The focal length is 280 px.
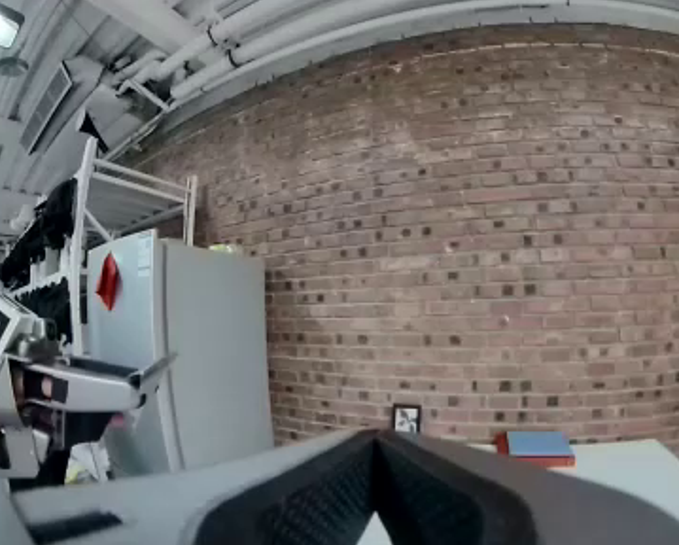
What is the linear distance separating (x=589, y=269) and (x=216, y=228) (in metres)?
1.69

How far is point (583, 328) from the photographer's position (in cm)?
76.0

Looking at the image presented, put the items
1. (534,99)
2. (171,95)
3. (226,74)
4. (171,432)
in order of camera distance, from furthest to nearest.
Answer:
(171,95)
(226,74)
(534,99)
(171,432)

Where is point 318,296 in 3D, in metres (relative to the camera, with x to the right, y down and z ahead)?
(-0.089, 0.099, 1.207)

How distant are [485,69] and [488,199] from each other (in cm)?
59.2

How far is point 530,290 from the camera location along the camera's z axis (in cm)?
85.6

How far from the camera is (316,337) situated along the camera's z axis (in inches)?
47.25

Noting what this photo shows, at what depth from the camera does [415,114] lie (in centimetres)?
107.6

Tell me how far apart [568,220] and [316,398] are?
1.23m

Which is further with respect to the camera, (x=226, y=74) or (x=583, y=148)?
(x=226, y=74)

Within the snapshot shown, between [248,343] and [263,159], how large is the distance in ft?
2.87

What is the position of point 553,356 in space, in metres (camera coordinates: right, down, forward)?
(0.739, 0.290, 0.799)

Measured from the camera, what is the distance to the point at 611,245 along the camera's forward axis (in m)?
0.73

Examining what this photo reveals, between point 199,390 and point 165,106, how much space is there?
1.60 metres

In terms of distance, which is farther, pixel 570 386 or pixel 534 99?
pixel 534 99

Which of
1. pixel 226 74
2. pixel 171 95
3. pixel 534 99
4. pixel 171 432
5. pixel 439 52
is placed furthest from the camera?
pixel 171 95

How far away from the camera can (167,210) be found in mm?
1565

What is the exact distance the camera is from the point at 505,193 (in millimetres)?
912

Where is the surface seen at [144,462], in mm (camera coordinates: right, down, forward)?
(-676, 613, 764)

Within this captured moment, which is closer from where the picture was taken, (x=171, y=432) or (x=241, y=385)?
(x=171, y=432)

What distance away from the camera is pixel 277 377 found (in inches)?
50.29

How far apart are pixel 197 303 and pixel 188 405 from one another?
1.084ft

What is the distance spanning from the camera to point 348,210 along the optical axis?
117.0cm
